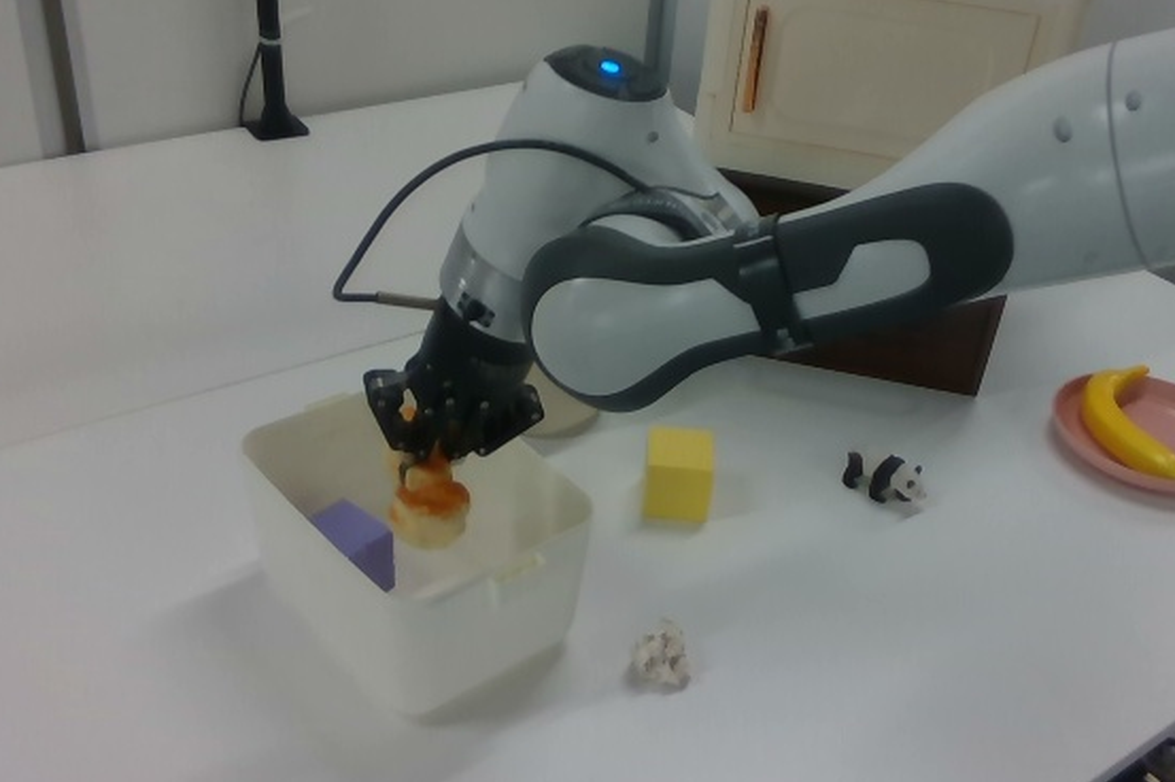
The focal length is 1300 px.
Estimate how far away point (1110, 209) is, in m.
0.592
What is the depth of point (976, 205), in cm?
59.3
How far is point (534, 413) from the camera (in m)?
0.915
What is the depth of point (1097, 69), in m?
0.600
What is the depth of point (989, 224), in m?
0.594
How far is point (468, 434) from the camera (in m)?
0.905
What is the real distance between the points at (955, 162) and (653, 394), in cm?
19.3
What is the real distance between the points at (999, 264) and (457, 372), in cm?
37.0
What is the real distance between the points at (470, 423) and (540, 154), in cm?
23.8
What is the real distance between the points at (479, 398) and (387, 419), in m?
0.063
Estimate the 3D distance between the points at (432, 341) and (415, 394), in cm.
4.7
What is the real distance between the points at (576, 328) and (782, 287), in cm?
10.9
